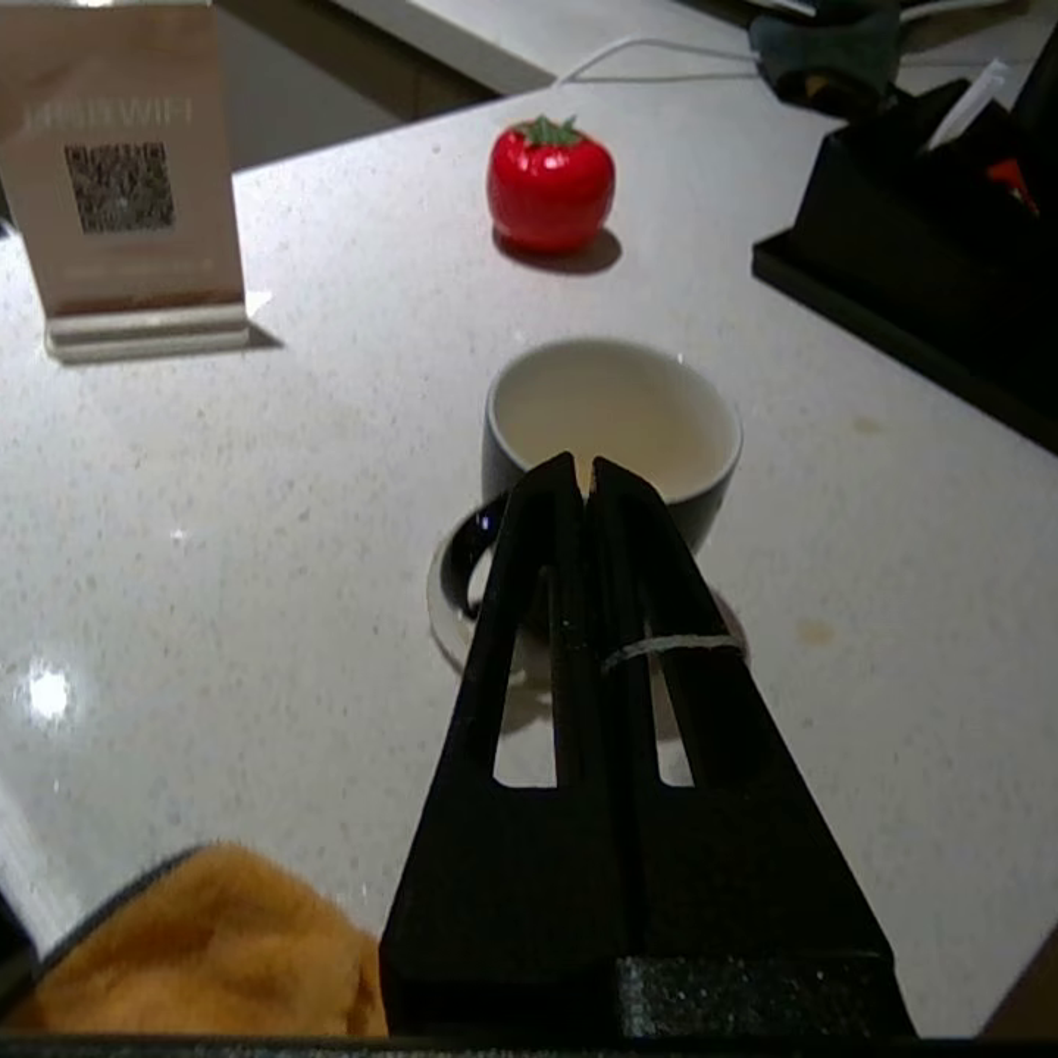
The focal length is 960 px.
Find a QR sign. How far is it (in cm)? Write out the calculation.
Location: (118, 171)
Endpoints: (74, 190), (170, 184)
Size in pixels = √((170 − 74)² + (190 − 184)²) = 96 px
Physical size ≈ 4.3 cm
Depth = focal length × physical size ÷ size in pixels = 960 × 4.3 ÷ 96 = 43.0 cm
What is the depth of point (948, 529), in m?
0.46
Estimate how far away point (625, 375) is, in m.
0.37
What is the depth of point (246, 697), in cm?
36.1
